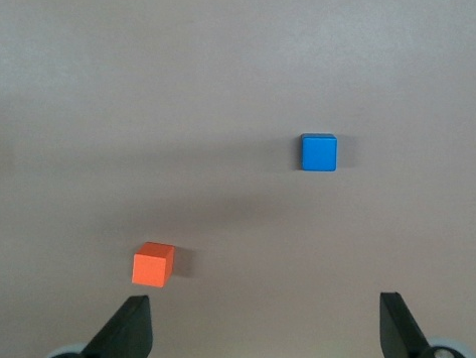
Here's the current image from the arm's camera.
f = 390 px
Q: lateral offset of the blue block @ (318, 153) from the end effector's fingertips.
right 0.054m
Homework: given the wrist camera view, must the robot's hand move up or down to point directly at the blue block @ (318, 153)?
up
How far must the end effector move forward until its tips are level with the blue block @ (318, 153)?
0.407m
